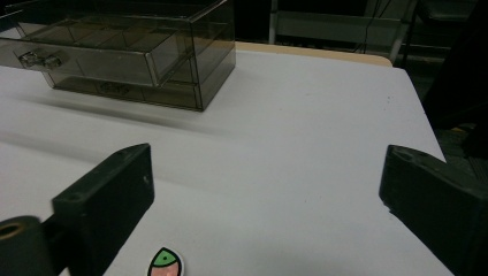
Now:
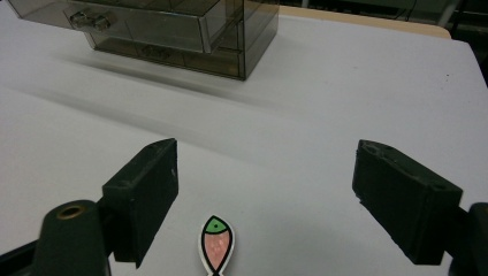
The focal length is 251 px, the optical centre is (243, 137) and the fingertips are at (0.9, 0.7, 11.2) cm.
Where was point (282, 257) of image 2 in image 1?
out of view
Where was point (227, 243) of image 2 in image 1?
[175, 275]
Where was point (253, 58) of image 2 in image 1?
[211, 90]
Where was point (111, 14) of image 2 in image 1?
[62, 53]
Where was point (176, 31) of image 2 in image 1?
[125, 67]
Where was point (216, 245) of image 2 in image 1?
out of view
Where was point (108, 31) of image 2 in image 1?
[59, 69]
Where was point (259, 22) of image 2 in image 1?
[214, 57]
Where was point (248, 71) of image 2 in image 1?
[205, 103]
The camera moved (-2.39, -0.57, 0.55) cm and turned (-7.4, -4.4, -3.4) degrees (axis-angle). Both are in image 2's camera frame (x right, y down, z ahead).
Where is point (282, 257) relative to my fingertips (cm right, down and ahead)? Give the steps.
Same point in image 1: out of view, so can't triangulate
Depth: about 16.5 cm
Right of the camera = (x - centre x) * depth / focal length = (282 - 243) * 16.5 / 251 = 2.6 cm
Down from the camera = (y - centre y) * depth / focal length = (257 - 137) * 16.5 / 251 = 7.9 cm
From the fingertips = (right, down, depth) - fingertips = (2.6, 7.9, 16.5) - (0.9, 0.7, 11.2) = (1.7, 7.2, 5.3) cm
Would closing now pinch that exact spot? no
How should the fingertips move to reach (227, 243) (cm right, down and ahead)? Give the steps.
Same point in image 1: (175, 275)
Lens distortion: small
Without the rotation = (175, 275) rotated by (7.4, 4.4, 3.4) degrees = (192, 230)
Parallax in x = 192 - 227 = -35 px
Pixels from centre = 192 - 243 = -51 px
Depth = (focal length * move right - pixels from centre * move ahead) / parallax = (251 * (-2.39) - (-51) * 0.55) / (-35) = (-599.89 - (-28.05)) / (-35) = -571.84 / (-35) = 16.3 cm
Right of the camera = (x - centre x) * depth / focal length = (227 - 243) * 16.3 / 251 = -1.0 cm
Down from the camera = (y - centre y) * depth / focal length = (243 - 137) * 16.3 / 251 = 6.9 cm
From the fingertips = (right, down, depth) - fingertips = (-1.0, 6.9, 16.3) - (0.9, 0.7, 11.2) = (-1.9, 6.2, 5.1) cm
Would closing now pinch that exact spot? no
